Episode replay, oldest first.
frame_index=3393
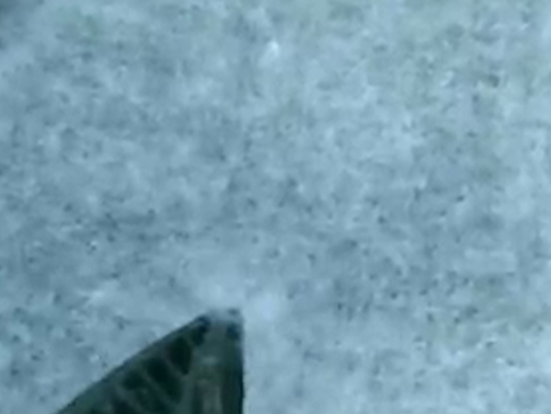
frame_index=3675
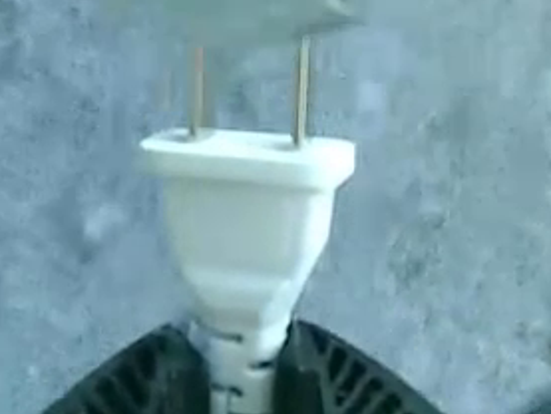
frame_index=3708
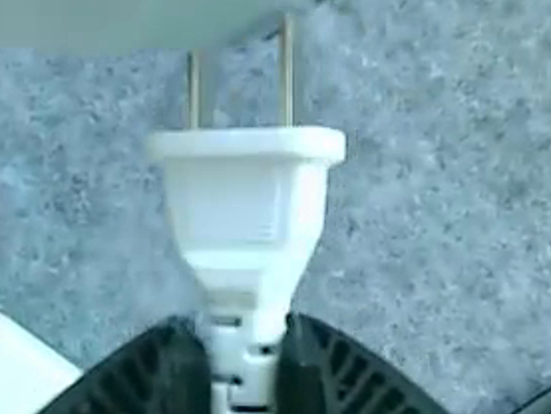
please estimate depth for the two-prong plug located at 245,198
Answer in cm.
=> 11.3
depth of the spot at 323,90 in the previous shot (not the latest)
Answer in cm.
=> 21.1
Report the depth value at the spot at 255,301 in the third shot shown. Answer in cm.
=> 11.9
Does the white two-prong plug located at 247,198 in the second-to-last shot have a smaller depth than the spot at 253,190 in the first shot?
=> Yes.
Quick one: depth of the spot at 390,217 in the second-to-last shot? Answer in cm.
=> 20.3
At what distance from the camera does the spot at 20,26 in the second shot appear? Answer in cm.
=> 21.0
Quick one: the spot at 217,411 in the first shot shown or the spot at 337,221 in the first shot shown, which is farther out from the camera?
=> spot at 337,221 in the first shot shown
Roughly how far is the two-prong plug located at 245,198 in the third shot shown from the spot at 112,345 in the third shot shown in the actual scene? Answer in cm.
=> 8.2
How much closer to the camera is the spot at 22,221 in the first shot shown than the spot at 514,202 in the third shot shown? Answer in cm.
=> 5.8
